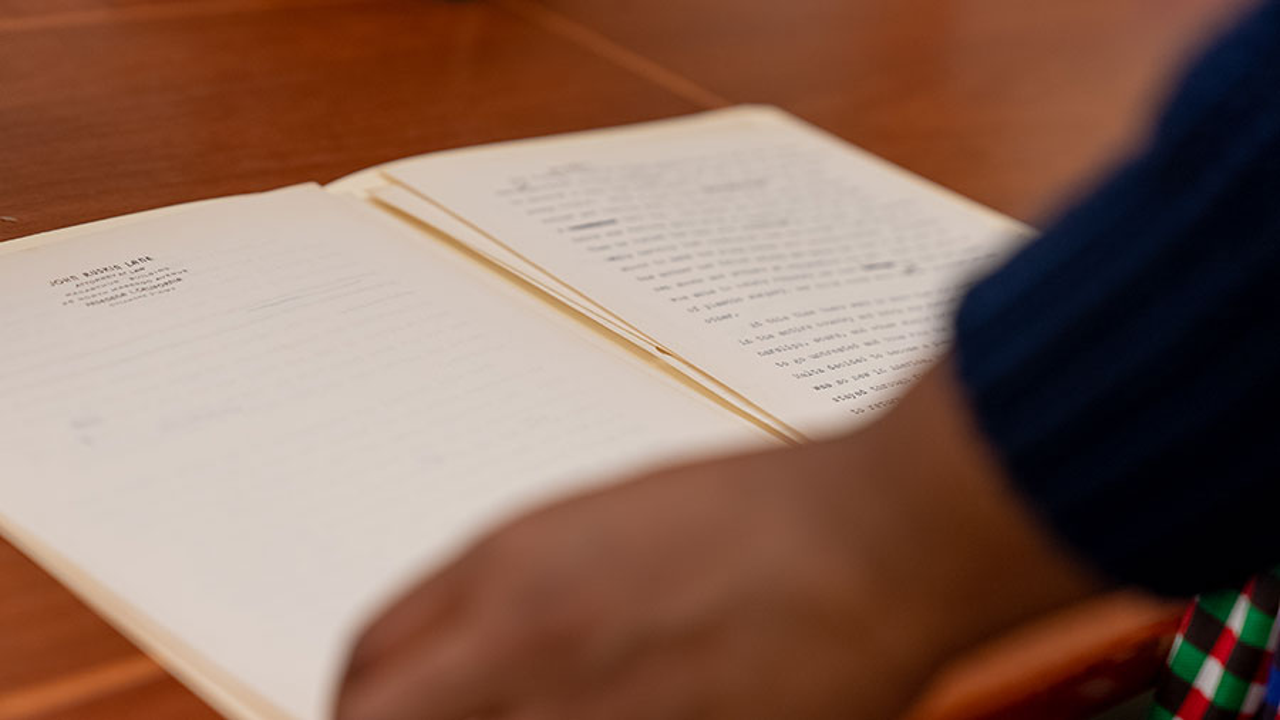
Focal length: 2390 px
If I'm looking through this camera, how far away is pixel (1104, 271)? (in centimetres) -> approx. 59.0 cm
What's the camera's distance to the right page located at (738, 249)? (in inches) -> approx. 40.4 in
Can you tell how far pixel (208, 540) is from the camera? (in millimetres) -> approx. 734 mm
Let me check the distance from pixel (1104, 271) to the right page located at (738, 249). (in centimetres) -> approx. 44.2 cm
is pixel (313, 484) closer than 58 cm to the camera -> no
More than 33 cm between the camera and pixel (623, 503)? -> yes
